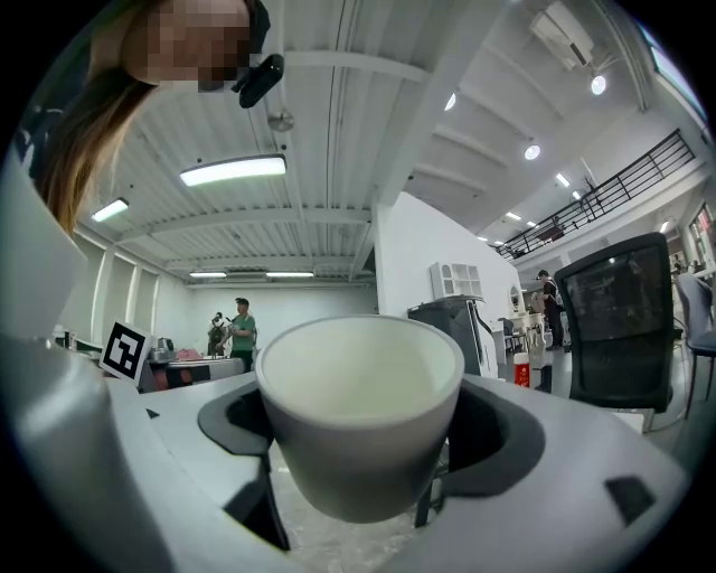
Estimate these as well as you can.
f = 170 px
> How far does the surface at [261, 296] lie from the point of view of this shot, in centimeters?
510.8 centimeters
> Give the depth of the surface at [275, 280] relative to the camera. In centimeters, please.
520.8 centimeters
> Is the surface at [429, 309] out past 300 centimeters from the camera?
No
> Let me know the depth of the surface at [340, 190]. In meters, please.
2.246 meters
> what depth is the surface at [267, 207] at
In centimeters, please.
241.2 centimeters
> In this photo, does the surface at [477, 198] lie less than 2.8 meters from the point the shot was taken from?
No
